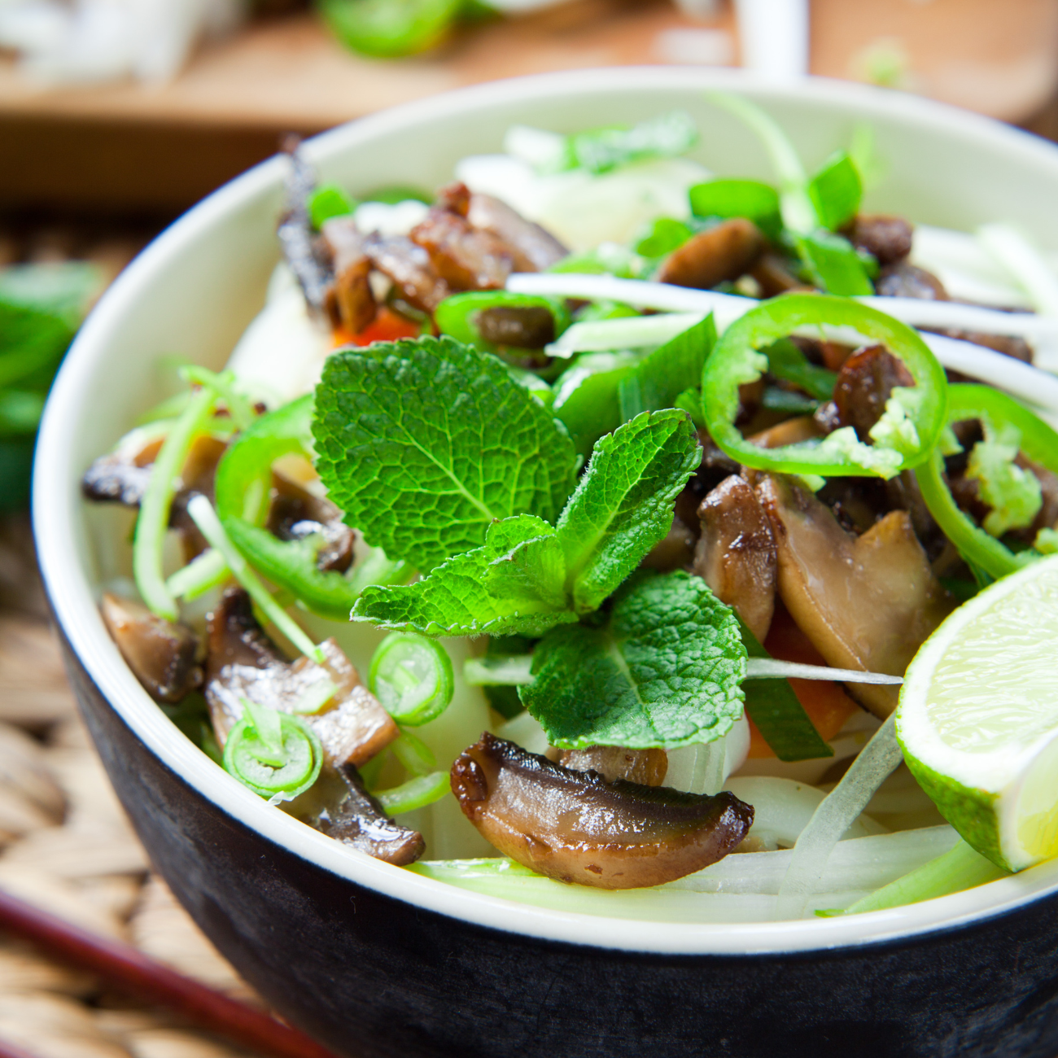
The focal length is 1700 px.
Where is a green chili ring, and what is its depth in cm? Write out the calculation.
Location: (839, 444)
Edges: (704, 369), (945, 411)
Size in pixels = sqrt((945 - 704)^2 + (411 - 369)^2) = 245 px
True size: about 3.1 cm
Distance from the camera = focal length * true size / size in pixels = 1700 * 3.1 / 245 = 21.5 cm
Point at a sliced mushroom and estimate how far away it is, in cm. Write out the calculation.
Location: (592, 819)
Edges: (452, 789), (731, 849)
Size in pixels = sqrt((731 - 452)^2 + (849 - 789)^2) = 285 px
True size: about 3.3 cm
Distance from the camera = focal length * true size / size in pixels = 1700 * 3.3 / 285 = 19.7 cm
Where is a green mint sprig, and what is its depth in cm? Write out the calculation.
Location: (561, 554)
Edges: (384, 627), (698, 453)
Size in pixels = sqrt((698 - 384)^2 + (627 - 453)^2) = 359 px
True size: about 4.2 cm
Distance from the camera = focal length * true size / size in pixels = 1700 * 4.2 / 359 = 19.9 cm
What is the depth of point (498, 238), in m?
0.26
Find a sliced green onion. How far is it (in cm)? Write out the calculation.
Location: (164, 504)
Edges: (147, 605), (202, 390)
Size in pixels = sqrt((202 - 147)^2 + (605 - 390)^2) = 222 px
True size: about 3.1 cm
Distance from the camera = focal length * true size / size in pixels = 1700 * 3.1 / 222 = 23.7 cm
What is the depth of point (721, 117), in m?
0.31
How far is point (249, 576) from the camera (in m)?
0.23
